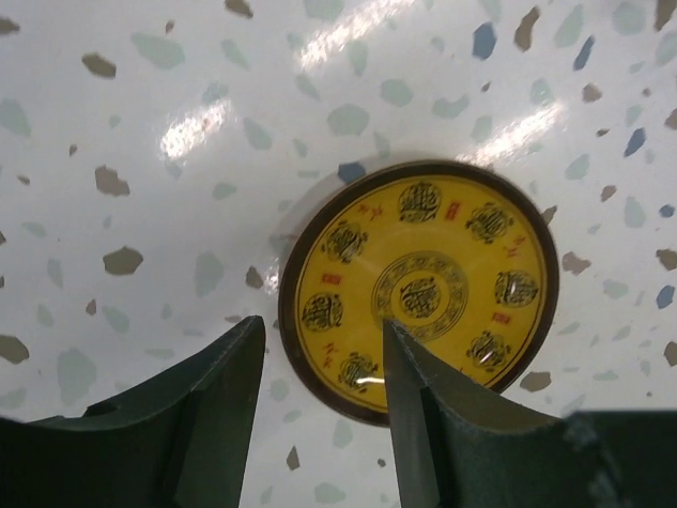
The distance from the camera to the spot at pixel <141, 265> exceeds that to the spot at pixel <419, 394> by 129 mm.
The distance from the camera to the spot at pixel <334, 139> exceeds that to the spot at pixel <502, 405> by 130 mm.
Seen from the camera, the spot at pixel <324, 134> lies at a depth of 202 mm.
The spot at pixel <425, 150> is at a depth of 211 mm.
